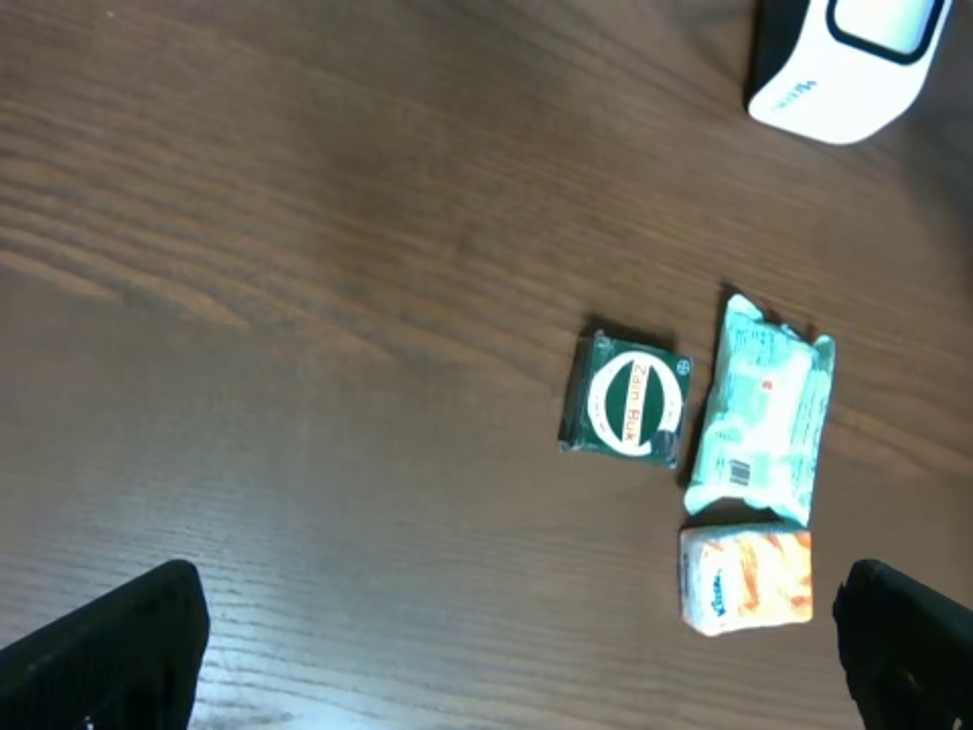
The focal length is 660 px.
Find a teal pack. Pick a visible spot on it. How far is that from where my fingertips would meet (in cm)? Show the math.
Where the fingertips would meet: at (510, 600), depth ≈ 9.5 cm
Teal pack: at (769, 396), depth ≈ 37.6 cm
Forward = object depth - fingertip depth = 37.6 - 9.5 = 28.1 cm
Right of the fingertips ≈ 14.5 cm
Down from the fingertips ≈ -1.7 cm
Straight-line distance = √(forward² + right² + down²) = √(28.1² + 14.5² + (-1.7)²) = 31.7 cm
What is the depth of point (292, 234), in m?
0.339
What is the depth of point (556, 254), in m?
0.378
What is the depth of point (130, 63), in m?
0.322
